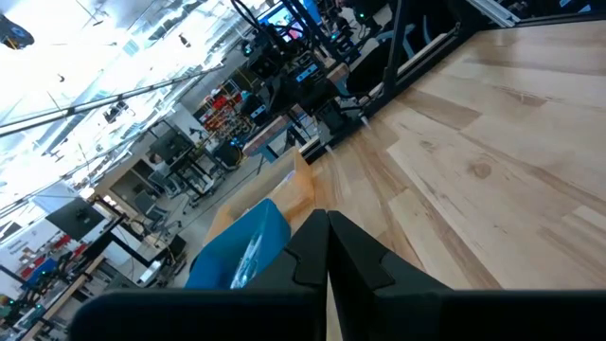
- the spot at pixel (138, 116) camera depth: 4.8 meters
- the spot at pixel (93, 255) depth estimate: 3.5 meters
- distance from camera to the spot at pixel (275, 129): 1.8 meters
